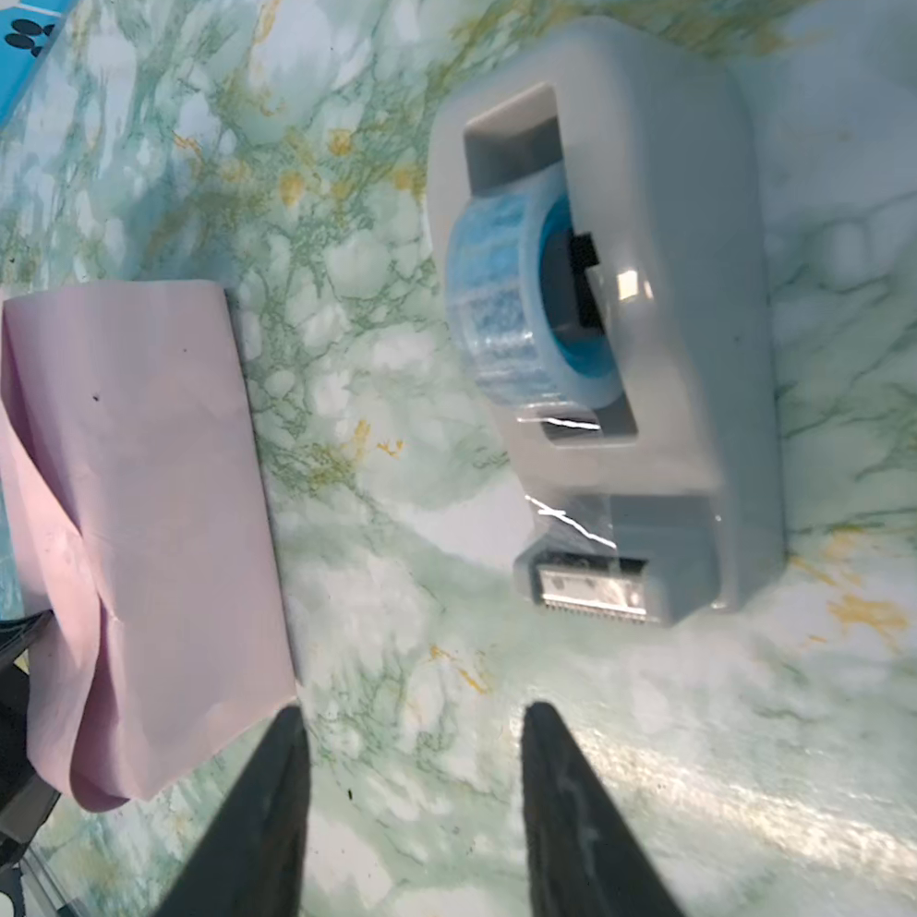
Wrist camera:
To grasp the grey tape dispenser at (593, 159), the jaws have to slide right.
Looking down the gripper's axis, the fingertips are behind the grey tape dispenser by 52 mm.
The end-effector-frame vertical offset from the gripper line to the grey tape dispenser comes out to 73 mm up.
